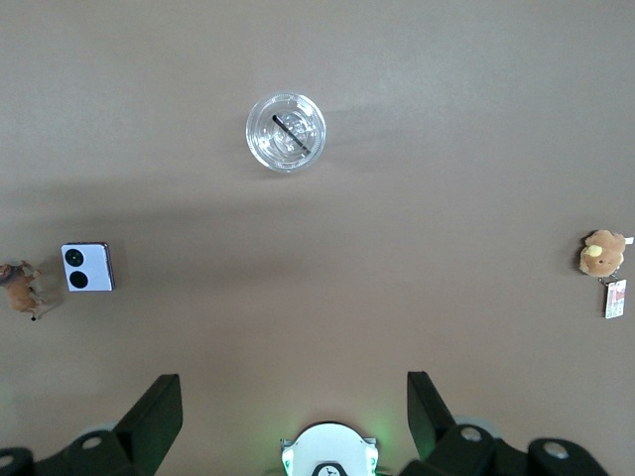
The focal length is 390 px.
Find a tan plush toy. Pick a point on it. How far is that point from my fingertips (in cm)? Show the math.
Where the fingertips would meet: at (294, 379), depth ≈ 16.4 cm
Tan plush toy: at (602, 255), depth ≈ 61.8 cm
Forward = object depth - fingertip depth = 61.8 - 16.4 = 45.4 cm
Right of the fingertips ≈ 47.1 cm
Down from the fingertips ≈ -3.4 cm
Total distance = sqrt(forward^2 + right^2 + down^2) = sqrt(45.4^2 + 47.1^2 + (-3.4)^2) = 65.5 cm
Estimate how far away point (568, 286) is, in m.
0.663
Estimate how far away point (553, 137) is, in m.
0.601
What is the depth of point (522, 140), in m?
0.603
